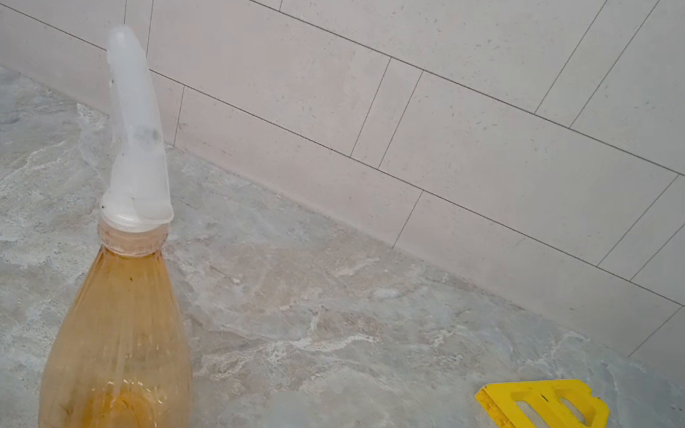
**Distance of pixel (570, 29) from the lens?
[A] 18.0 in
[B] 8.8 in**
[A] 18.0 in

**I'm wondering how far pixel (357, 120) is from pixel (359, 235).
[A] 9.5 in
[B] 17.2 in
[C] 5.3 in**
[C] 5.3 in

**How far does pixel (533, 203) lie from the point of view of this shot?
[A] 39.6 in
[B] 21.3 in
[C] 11.5 in
[D] 73.5 in**
[B] 21.3 in

**Camera distance of pixel (357, 120)?
[A] 20.8 in
[B] 12.8 in**
[A] 20.8 in

**Pixel (359, 235) is how far from the camera?
[A] 2.2 in
[B] 22.5 in
[C] 4.7 in
[D] 10.3 in**
[B] 22.5 in

